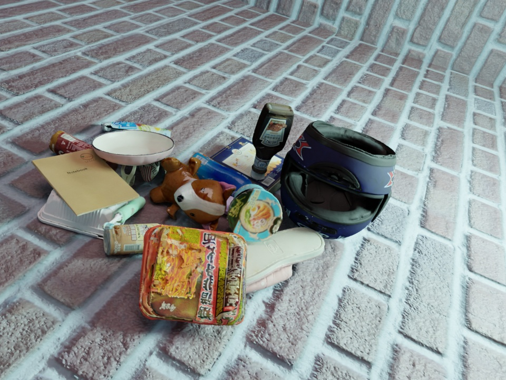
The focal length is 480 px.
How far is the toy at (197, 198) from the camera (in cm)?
106.1
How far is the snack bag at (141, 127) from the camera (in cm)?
131.5
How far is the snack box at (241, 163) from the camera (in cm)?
127.9
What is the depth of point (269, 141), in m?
1.126
